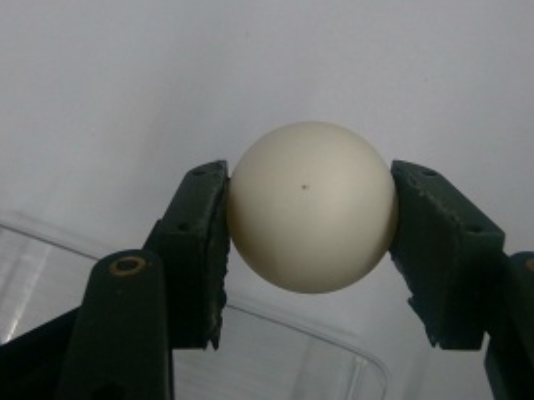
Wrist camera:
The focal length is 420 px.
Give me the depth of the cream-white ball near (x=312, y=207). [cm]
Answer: 7.3 cm
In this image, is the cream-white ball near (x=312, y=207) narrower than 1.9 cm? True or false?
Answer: false
